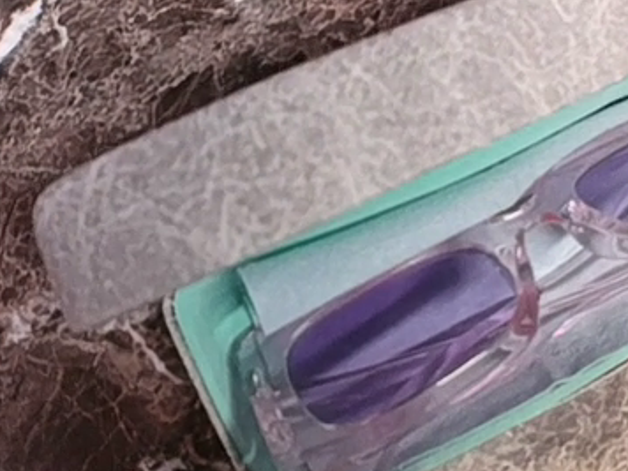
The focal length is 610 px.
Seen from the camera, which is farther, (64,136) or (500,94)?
(64,136)

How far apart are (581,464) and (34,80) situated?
0.587 feet

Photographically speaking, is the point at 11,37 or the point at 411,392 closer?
the point at 411,392

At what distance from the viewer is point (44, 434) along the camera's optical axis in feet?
0.455

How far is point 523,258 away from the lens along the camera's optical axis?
0.419 ft

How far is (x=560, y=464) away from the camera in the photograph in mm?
144

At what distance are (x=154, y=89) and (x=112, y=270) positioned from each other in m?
0.098

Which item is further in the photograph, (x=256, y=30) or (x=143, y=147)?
(x=256, y=30)

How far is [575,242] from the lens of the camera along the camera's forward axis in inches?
5.07

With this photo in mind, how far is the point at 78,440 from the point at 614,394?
14.1 cm

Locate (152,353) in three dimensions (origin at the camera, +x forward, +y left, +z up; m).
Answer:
(0.142, 0.039, -0.029)

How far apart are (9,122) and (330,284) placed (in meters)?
0.096

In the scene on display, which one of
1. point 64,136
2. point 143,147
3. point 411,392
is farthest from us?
point 64,136

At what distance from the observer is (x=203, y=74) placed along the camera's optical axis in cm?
15.0

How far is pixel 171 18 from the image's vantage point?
15.1 cm

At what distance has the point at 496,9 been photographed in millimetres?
66

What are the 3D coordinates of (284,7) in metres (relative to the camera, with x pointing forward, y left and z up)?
(0.152, 0.008, 0.060)

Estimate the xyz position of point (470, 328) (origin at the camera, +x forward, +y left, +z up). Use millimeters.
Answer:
(126, -33, -20)

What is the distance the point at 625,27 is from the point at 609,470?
0.416ft

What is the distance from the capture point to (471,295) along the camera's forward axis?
4.98 inches

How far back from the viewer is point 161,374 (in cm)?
14.2

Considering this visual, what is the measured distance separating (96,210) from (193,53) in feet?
0.326

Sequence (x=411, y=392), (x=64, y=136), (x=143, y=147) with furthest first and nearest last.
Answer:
(x=64, y=136) > (x=411, y=392) > (x=143, y=147)
